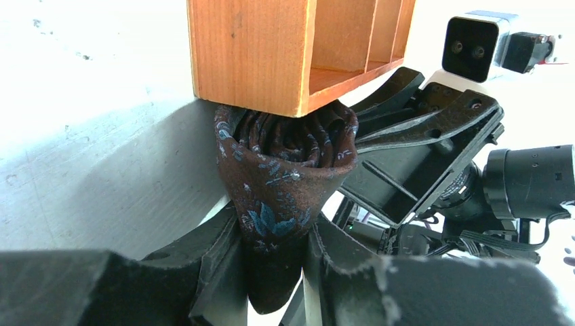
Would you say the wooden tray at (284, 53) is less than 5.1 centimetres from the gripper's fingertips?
No
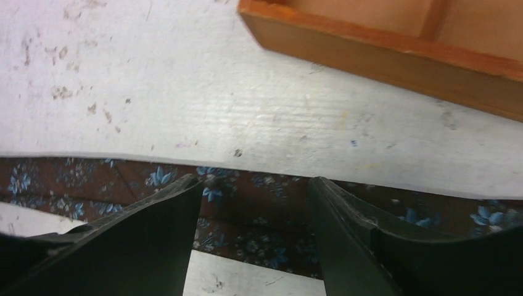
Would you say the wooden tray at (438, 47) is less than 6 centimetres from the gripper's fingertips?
No
